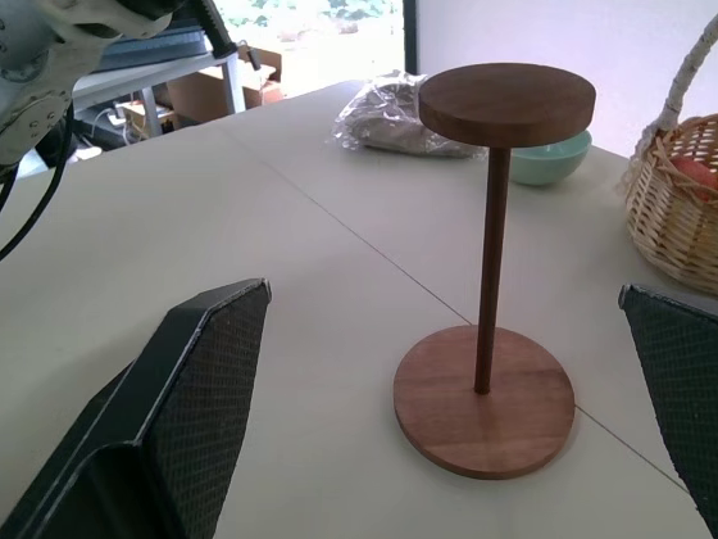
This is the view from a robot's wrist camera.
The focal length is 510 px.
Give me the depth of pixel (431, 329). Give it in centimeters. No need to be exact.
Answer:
46 cm
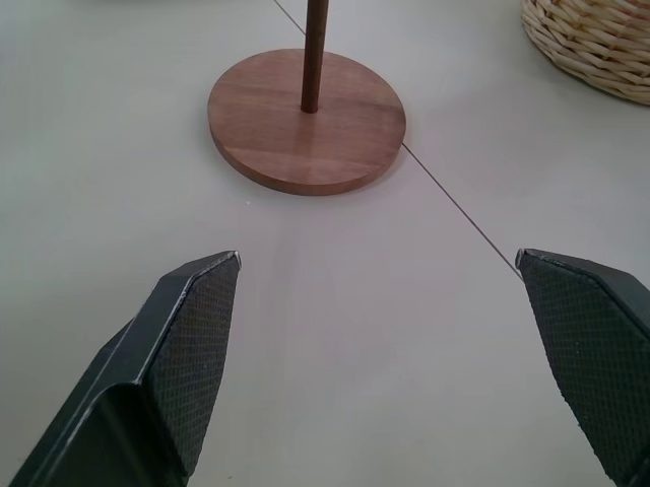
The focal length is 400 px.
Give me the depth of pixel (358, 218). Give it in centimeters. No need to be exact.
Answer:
25 cm
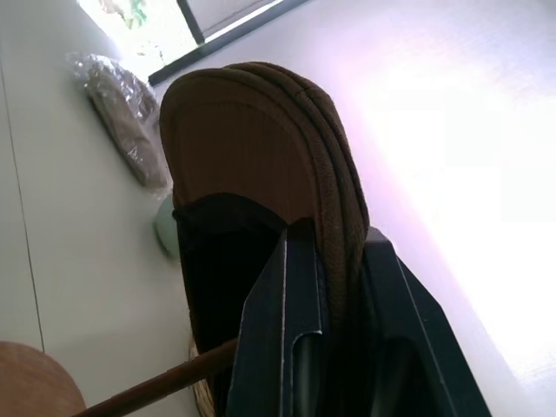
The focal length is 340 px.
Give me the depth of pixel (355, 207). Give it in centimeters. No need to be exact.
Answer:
7 cm
